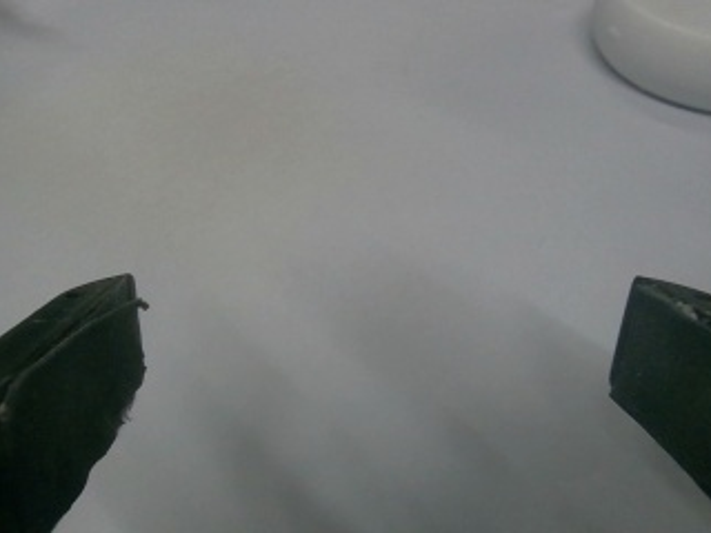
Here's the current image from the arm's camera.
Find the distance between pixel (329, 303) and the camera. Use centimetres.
15.7 centimetres
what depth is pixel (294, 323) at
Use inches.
6.0 inches
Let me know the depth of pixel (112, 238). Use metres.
0.183 metres
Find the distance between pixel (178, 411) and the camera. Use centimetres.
13.7 centimetres
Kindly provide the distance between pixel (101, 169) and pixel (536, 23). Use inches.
9.1 inches
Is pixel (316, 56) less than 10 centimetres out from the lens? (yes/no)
no
